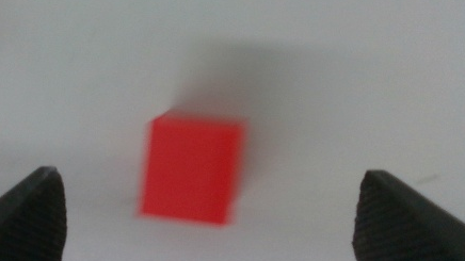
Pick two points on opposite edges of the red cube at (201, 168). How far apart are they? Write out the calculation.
Real size ≈ 4.4 cm
Edges: (147, 161), (237, 173)
Apparent size = √((237 - 147)² + (173 - 161)²) = 91 px
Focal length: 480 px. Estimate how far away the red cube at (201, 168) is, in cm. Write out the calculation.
Distance = focal length · real size / apparent size = 480 · 4.4 / 91 = 23.2 cm
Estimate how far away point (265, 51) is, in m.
0.295
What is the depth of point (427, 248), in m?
0.087
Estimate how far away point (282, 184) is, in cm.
29.2
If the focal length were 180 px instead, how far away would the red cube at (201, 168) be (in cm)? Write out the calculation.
Distance = focal length · real size / apparent size = 180 · 4.4 / 91 = 8.7 cm
